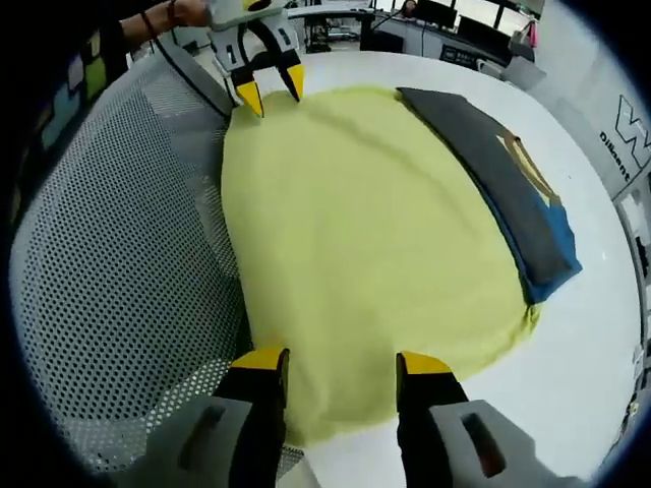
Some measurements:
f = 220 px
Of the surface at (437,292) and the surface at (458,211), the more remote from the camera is the surface at (458,211).
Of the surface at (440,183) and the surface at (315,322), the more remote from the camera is the surface at (440,183).
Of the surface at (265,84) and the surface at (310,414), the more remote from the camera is the surface at (265,84).
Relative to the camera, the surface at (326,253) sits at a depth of 5.9 in.
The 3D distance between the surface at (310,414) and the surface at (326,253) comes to 4.4 in.
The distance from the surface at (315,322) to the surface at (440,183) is 6.4 in.
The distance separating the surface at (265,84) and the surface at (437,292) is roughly 15.0 in.
